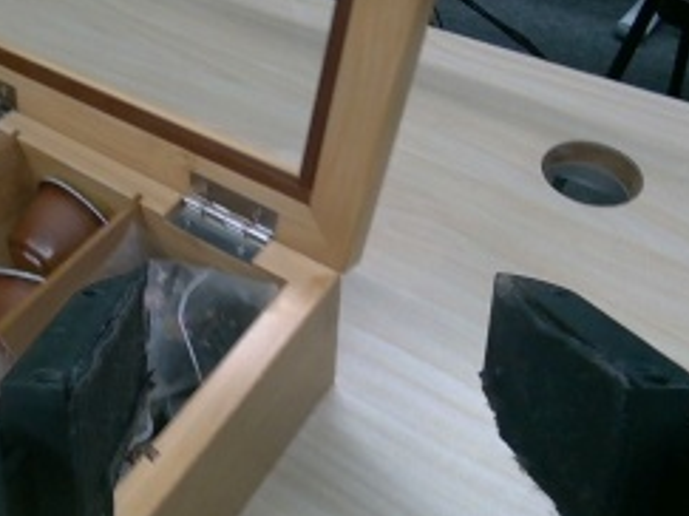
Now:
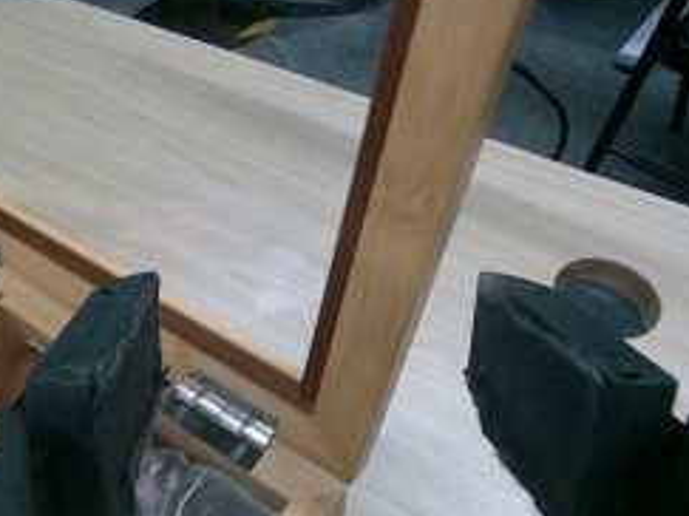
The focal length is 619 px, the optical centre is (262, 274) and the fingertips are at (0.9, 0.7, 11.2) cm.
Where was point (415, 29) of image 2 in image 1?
out of view
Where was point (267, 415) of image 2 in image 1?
[267, 213]
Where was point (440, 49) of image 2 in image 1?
out of view
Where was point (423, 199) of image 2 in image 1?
out of view
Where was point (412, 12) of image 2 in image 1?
out of view
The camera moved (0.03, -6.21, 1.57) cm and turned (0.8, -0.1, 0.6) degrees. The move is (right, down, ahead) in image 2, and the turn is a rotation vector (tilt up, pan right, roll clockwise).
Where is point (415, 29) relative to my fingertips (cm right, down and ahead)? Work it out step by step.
In image 1: out of view, so can't triangulate
Depth by eye ≈ 12.0 cm
Right of the camera = (x - centre x) × depth / focal length = (415 - 262) × 12.0 / 619 = 3.0 cm
Down from the camera = (y - centre y) × depth / focal length = (29 - 274) × 12.0 / 619 = -4.7 cm
Offset = (right, down, depth) - fingertips = (3.0, -4.7, 12.0) - (0.9, 0.7, 11.2) = (2.1, -5.4, 0.8) cm
If I closed now, would that point be between the fingertips? no
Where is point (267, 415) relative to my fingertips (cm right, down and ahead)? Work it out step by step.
In image 1: (267, 213)
Lens distortion: small
Corrected for the turn = (267, 213) rotated by (-0.8, 0.1, -0.6) degrees = (267, 222)
Parallax in y = 222 - 415 = -193 px
Pixels from centre = 222 - 274 = -52 px
Depth = (focal length × move down - pixels from centre × move ahead) / parallax = (619 × (-6.21) - (-52) × 1.57) / (-193) = (-3843.99 - (-81.64)) / (-193) = -3762.35 / (-193) = 19.5 cm
Right of the camera = (x - centre x) × depth / focal length = (267 - 262) × 19.5 / 619 = 0.2 cm
Down from the camera = (y - centre y) × depth / focal length = (415 - 274) × 19.5 / 619 = 4.4 cm
Offset = (right, down, depth) - fingertips = (0.2, 4.4, 19.5) - (0.9, 0.7, 11.2) = (-0.7, 3.7, 8.3) cm
If I closed now, would that point be between the fingertips? no
